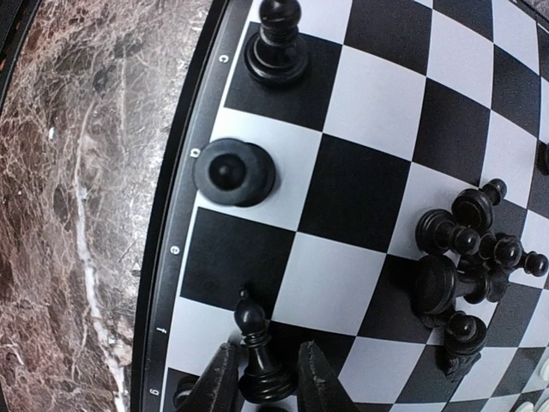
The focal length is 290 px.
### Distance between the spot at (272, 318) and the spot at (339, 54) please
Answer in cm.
I'd say 9.0 centimetres.

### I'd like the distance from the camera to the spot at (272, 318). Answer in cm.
About 9.3 centimetres.

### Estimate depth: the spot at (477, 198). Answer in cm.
The spot at (477, 198) sits about 7.7 centimetres away.

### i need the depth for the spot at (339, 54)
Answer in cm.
Approximately 8.5 centimetres.

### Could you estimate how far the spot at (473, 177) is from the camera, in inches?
I'd say 3.5 inches.

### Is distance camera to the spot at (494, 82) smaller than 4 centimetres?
no

